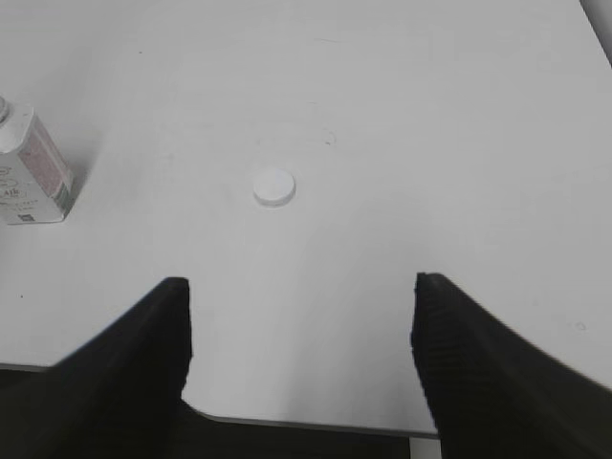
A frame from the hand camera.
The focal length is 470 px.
the bottle at x=29, y=168 depth estimate (inches) ... 14
lens-to-cap at x=273, y=186 distance (inches) ... 17
nearer the camera, pixel x=263, y=210 or pixel x=477, y=35 ... pixel x=263, y=210
the bottle at x=29, y=168 to pixel x=477, y=35 dist (inches) ... 20
closer: pixel x=506, y=163 or pixel x=510, y=80 ... pixel x=506, y=163
more distant: pixel x=76, y=39 or pixel x=400, y=421 ... pixel x=76, y=39
pixel x=93, y=179 depth estimate (inches) ... 17
3D dist the cap at x=273, y=186 to pixel x=76, y=39 (inches) ... 13
